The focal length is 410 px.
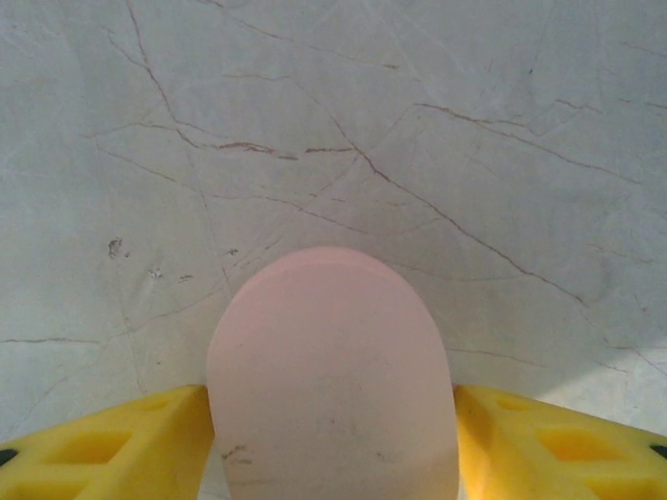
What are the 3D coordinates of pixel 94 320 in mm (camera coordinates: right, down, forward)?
(-52, 15, 91)

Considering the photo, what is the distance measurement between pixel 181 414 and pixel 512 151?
8.3cm

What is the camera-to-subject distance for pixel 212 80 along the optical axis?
8.2 cm

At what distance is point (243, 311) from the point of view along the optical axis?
0.072 m

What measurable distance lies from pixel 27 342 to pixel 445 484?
0.308 feet

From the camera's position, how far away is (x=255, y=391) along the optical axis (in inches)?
2.82

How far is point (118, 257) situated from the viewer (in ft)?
0.289

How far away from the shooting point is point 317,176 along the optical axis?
85 millimetres

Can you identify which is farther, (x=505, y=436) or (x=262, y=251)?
(x=262, y=251)

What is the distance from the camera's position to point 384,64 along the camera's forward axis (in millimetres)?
81

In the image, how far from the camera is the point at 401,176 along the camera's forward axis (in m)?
0.084

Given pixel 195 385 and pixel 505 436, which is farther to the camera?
pixel 195 385

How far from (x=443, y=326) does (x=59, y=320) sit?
85mm

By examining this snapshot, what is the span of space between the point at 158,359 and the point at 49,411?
3.0 cm

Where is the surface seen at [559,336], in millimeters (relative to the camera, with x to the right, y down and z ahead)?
(51, 19, 90)

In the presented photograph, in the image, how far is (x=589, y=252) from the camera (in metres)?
0.087

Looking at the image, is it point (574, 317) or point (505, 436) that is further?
point (574, 317)

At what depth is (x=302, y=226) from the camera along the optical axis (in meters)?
0.086

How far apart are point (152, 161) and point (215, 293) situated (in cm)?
3.0

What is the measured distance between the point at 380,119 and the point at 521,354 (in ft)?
0.197

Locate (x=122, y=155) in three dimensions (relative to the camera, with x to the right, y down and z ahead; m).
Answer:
(-0.043, -0.020, 0.084)
